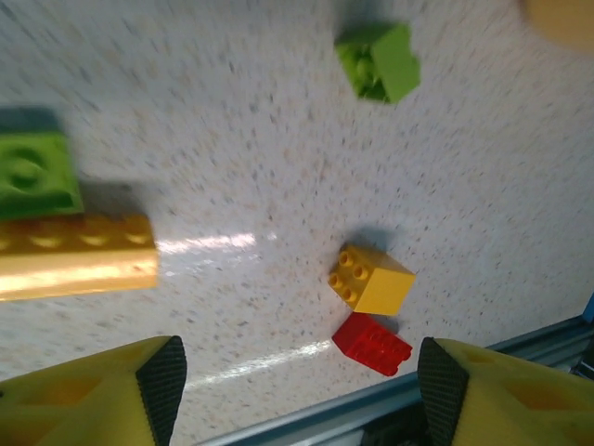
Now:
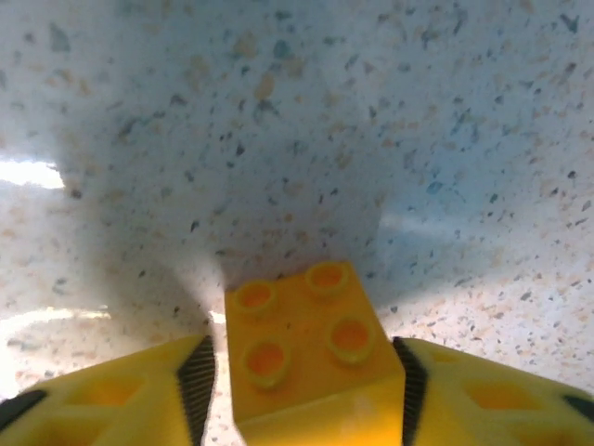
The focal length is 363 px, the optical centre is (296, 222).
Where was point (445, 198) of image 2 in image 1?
[381, 194]
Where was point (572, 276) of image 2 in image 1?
[441, 214]
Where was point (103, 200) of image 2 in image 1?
[278, 218]
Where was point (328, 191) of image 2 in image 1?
[343, 200]
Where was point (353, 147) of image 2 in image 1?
[348, 184]
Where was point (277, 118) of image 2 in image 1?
[326, 181]
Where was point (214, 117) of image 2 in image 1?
[309, 185]
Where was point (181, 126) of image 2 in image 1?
[300, 190]
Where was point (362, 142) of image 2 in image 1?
[351, 182]
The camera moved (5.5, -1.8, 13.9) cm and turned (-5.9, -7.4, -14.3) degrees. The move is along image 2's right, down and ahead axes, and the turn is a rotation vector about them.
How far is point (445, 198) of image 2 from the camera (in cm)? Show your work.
Match in image 1: (381, 194)
Lens distortion: small
Without the rotation = (381, 194) rotated by (5.9, 7.4, 14.3) degrees = (442, 184)
Disparity in y = 184 - 198 = -14 px
Pixels from centre = 184 - 222 = -38 px
Depth = (focal length · move down - pixels from centre · move ahead) / disparity = (363 · (-1.8) - (-38) · 13.9) / (-14) = (-653.4 - (-528.2)) / (-14) = -125.2 / (-14) = 8.9 cm
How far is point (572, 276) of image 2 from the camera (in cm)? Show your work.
Match in image 1: (441, 214)
Lens distortion: small
Without the rotation = (441, 214) rotated by (5.9, 7.4, 14.3) degrees = (501, 220)
Disparity in x = 501 - 572 = -71 px
Pixels from centre = 501 - 296 = 205 px
Depth = (focal length · move right - pixels from centre · move ahead) / disparity = (363 · 5.5 - 205 · 13.9) / (-71) = (1996.5 - 2849.5) / (-71) = -853 / (-71) = 12.0 cm
